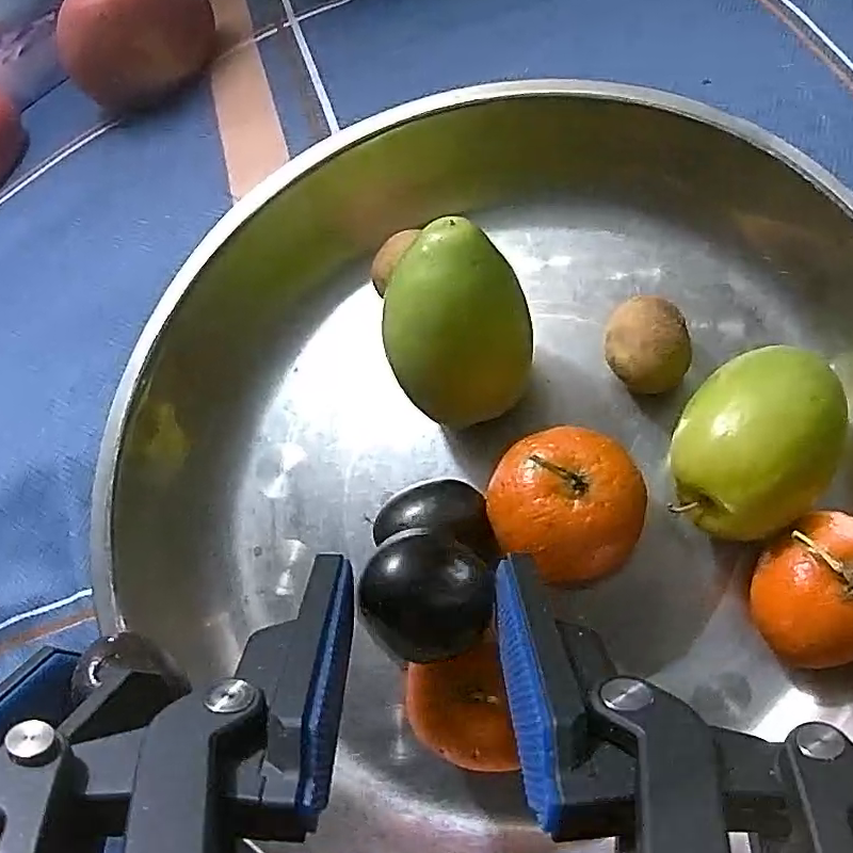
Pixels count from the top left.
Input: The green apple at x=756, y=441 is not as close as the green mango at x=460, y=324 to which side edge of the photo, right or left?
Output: left
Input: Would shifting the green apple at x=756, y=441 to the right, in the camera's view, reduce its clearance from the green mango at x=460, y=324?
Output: no
